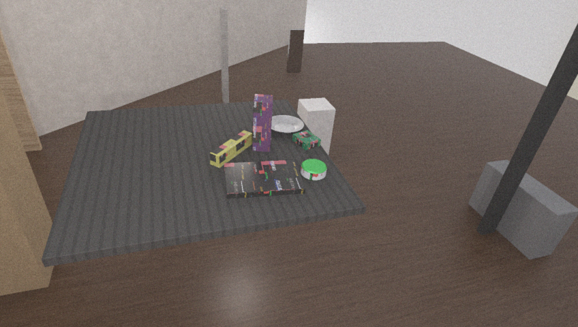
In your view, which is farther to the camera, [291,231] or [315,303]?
[291,231]

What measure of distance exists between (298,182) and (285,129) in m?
0.378

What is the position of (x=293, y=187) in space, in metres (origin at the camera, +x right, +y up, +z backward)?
(0.014, -0.075, -1.115)

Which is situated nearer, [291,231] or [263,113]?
[263,113]

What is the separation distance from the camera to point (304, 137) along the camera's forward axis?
4.482 feet

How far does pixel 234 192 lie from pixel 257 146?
0.275 meters

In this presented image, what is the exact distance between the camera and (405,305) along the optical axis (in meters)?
1.833

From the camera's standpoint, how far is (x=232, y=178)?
113.0 cm

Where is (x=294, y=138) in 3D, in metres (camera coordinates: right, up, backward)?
(0.020, 0.095, -1.382)

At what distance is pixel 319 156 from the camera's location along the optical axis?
4.313 feet

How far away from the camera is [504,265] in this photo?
211.1cm

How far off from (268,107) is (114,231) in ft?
1.965

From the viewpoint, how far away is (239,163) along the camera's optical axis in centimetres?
120.6

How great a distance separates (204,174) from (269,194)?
0.233m

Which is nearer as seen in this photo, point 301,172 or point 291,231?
point 301,172

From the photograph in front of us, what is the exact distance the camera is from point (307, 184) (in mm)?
1164

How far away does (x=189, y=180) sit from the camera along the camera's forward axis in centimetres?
113.9
